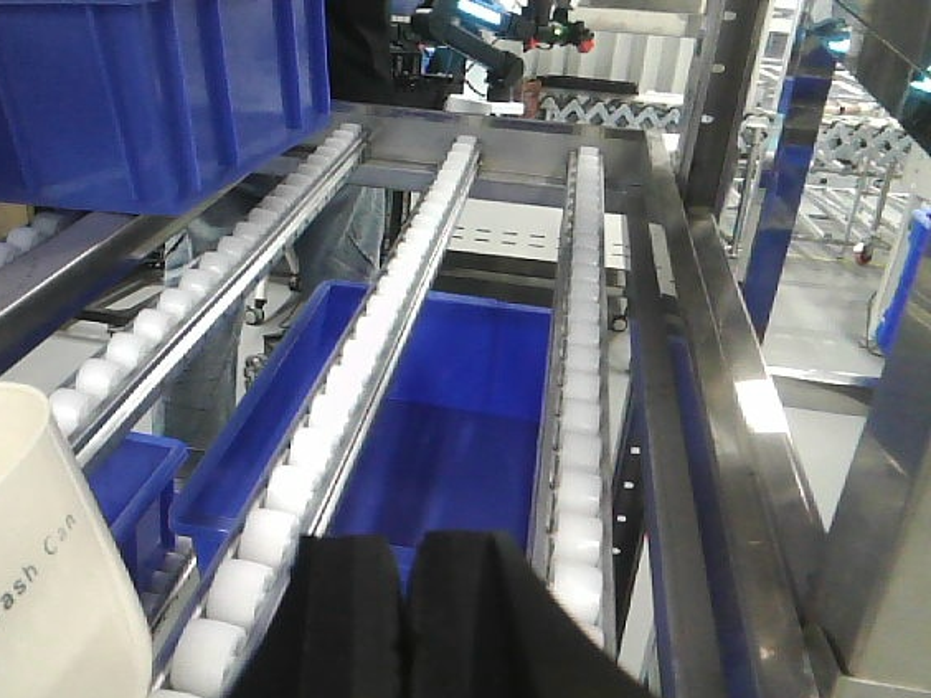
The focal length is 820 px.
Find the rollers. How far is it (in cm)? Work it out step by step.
Pixel: (264, 537)
Edge pixels: (261, 561), (275, 510)
Size in the image = sqrt((275 - 261)^2 + (561 - 510)^2) = 53 px
Actual size ≈ 2.7 cm
Distance from the camera = focal length * actual size / size in the image = 820 * 2.7 / 53 = 41.8 cm
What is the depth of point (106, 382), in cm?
49.2
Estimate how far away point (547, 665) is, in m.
0.081
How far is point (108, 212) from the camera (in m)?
0.625
